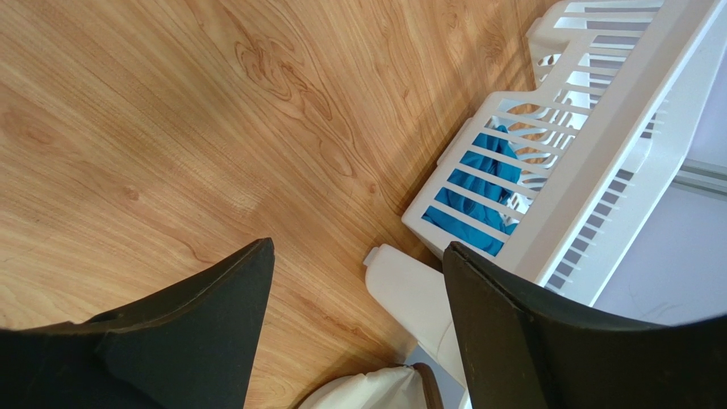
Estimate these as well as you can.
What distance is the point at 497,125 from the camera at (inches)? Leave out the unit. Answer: 13.2
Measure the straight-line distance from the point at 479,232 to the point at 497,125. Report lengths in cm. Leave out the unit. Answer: 10.1
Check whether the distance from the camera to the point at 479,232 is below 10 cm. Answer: no
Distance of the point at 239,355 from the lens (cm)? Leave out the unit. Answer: 10.9
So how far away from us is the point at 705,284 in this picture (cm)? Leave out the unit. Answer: 45.6
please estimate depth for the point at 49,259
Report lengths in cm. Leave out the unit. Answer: 17.8
